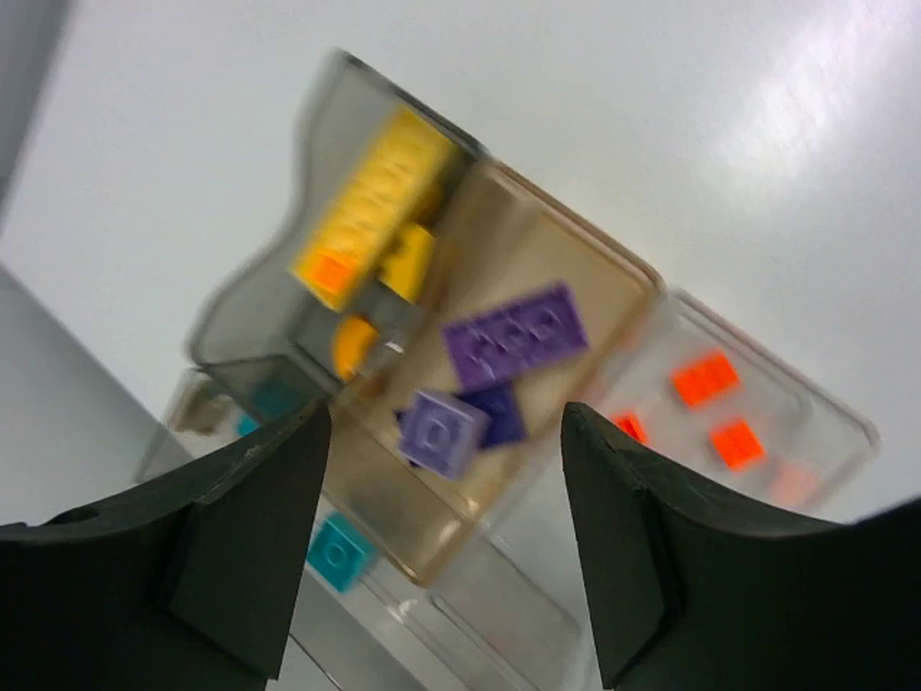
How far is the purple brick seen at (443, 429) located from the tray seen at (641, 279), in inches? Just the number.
4
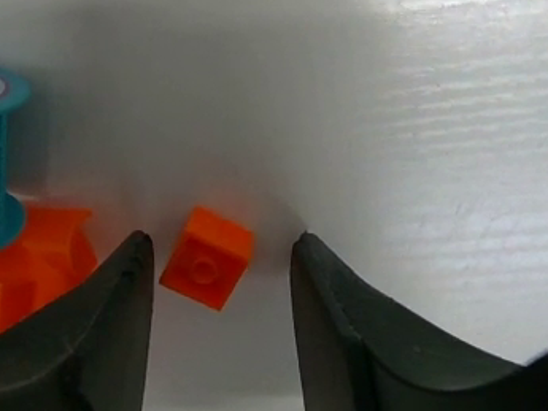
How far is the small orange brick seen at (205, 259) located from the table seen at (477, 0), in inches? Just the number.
3
